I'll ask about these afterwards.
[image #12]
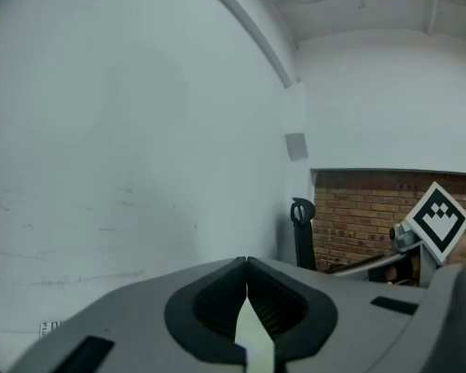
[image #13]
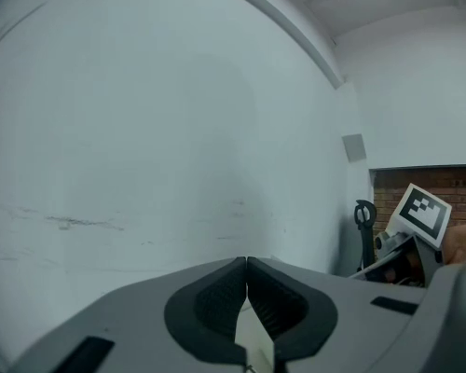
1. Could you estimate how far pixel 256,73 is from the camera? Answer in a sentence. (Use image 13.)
The depth is 434 millimeters.
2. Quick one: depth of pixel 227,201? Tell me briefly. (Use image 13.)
Approximately 361 millimeters.
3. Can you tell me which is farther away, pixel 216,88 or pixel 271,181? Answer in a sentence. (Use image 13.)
That would be pixel 271,181.
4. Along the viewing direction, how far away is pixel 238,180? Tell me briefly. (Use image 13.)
About 383 millimeters.
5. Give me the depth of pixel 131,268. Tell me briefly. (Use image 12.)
Approximately 281 millimeters.
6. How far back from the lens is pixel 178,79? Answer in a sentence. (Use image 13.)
The camera is 296 millimeters from pixel 178,79.
